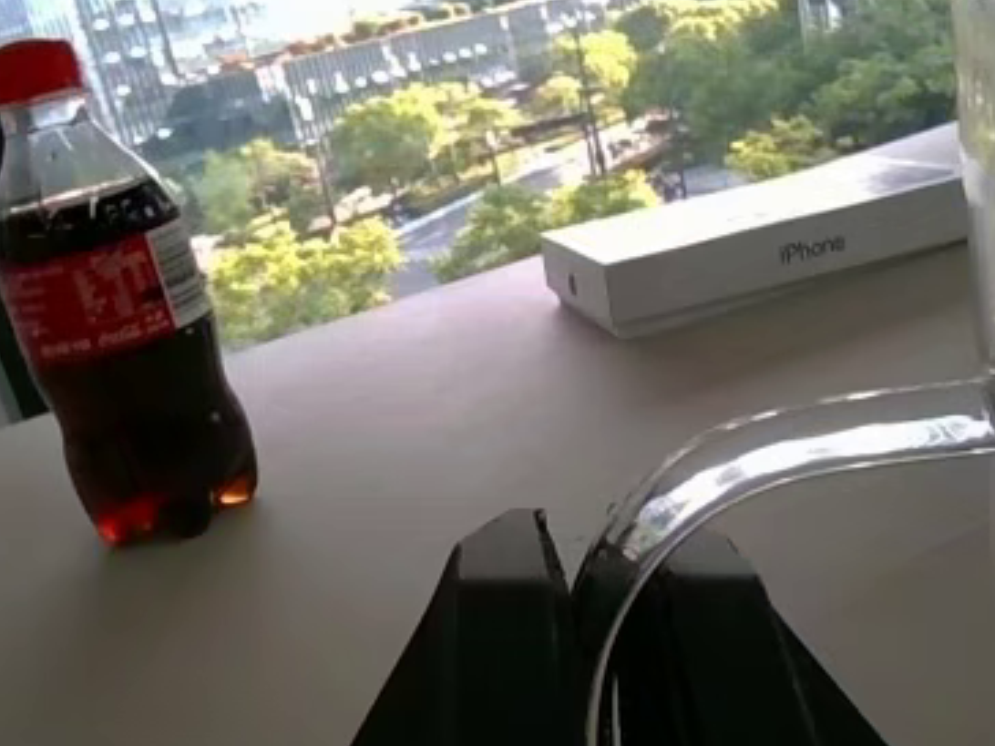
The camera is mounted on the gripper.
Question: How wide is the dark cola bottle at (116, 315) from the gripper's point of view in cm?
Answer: 5.7 centimetres.

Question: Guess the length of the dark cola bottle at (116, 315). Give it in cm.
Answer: 15.6 centimetres.

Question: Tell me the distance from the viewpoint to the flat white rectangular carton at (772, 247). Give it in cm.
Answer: 43.7 centimetres.

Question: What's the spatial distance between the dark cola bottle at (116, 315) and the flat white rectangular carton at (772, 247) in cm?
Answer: 26.0 centimetres.

